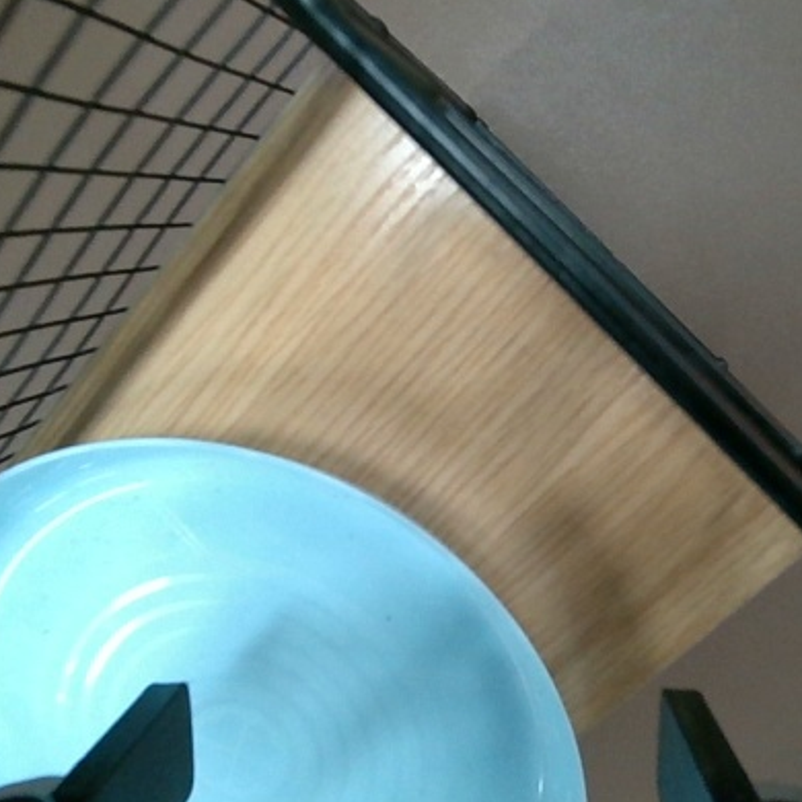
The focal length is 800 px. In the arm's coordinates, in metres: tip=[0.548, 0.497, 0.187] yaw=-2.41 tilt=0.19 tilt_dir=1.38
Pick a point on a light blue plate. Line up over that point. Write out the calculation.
Light blue plate: at (383, 737)
Spot straight below the gripper: (454, 646)
Gap right in the image ≈ -0.019 m
Gap up in the image ≈ -0.027 m
Image right, in the arm's axes = (cos(yaw), sin(yaw)) = (cos(-2.41), sin(-2.41)) = (-0.744, -0.668)
Image up, in the arm's axes = (-sin(yaw), cos(yaw)) = (0.668, -0.744)
Move = gap right · image right + gap up · image up = -0.019 · (-0.744, -0.668) + (-0.027) · (0.668, -0.744) = (-0.004, 0.033) m
Target = tip + move = (0.548, 0.497) + (-0.004, 0.033) = (0.544, 0.530) m
Length of the move = √((-0.004)² + 0.033²) = 0.033 m
Lined up before moving (within 0.02 m)? 0.033 ≥ 0.02, so no
